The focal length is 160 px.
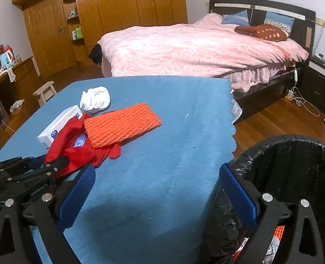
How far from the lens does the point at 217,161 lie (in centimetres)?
21.6

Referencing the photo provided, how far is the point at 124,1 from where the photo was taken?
2.11 metres

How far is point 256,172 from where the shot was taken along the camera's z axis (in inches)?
7.34

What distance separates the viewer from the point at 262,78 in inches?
33.30

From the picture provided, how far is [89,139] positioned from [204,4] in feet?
10.75

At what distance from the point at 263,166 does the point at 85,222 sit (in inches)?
10.34

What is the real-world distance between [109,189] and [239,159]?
0.18 m

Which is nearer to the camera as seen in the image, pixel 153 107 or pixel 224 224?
pixel 224 224

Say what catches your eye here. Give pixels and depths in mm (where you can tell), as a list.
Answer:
- orange net (121,124)
- black-lined trash bin (308,167)
- red cloth (74,150): 206 mm

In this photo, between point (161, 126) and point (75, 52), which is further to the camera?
point (75, 52)

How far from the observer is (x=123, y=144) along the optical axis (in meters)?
0.26

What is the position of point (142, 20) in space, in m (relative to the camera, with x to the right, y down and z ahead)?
(-0.379, -2.235, 2.529)

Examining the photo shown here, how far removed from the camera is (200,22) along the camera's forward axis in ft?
6.21

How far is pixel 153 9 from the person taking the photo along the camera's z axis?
243.6 centimetres

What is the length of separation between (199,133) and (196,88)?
0.17m

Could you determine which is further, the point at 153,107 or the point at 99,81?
the point at 99,81

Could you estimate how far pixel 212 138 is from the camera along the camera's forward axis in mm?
250

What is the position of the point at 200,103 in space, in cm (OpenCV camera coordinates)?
(8.5, -6.1, 32.7)
